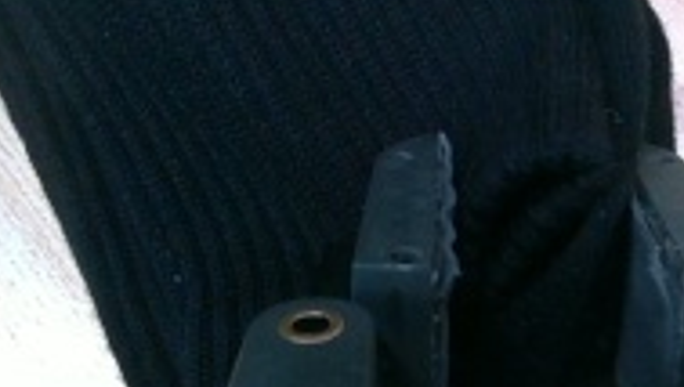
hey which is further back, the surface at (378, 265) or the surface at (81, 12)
I think the surface at (81, 12).
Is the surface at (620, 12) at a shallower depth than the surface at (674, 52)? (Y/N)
Y
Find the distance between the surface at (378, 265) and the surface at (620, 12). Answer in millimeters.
Just about 49 mm.
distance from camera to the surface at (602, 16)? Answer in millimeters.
Maybe 96 mm.
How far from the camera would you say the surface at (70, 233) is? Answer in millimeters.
That's 107 mm.
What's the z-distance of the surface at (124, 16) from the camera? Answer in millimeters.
103 mm from the camera.
